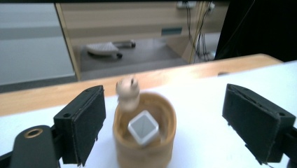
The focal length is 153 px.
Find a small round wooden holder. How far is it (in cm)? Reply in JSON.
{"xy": [143, 155], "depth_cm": 13.9}
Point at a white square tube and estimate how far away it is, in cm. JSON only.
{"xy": [143, 130], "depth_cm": 12.4}
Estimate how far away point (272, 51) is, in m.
1.180
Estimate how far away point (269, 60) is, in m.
0.502
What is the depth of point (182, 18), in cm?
138.2
